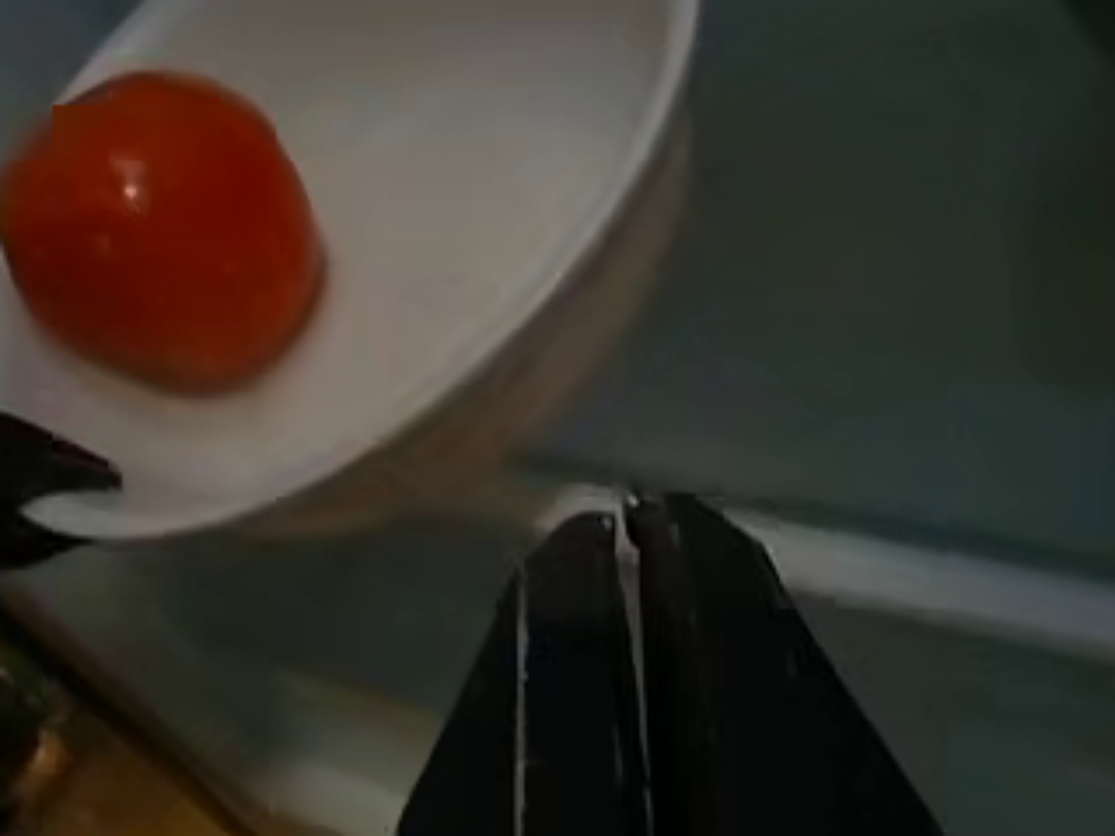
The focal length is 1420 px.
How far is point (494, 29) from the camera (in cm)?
27.7
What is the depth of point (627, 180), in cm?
20.0
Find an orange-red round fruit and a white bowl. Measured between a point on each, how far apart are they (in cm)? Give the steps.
Orange-red round fruit: at (155, 215), depth: about 24.3 cm
White bowl: at (456, 15), depth: about 28.4 cm
Offset in the image plane: about 6.6 cm
Depth offset = 28.4 - 24.3 = 4.1 cm
Straight-line distance = sqrt(offset in the image plane^2 + depth offset^2) = sqrt(6.6^2 + 4.1^2) = 7.8 cm
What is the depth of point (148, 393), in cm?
26.2
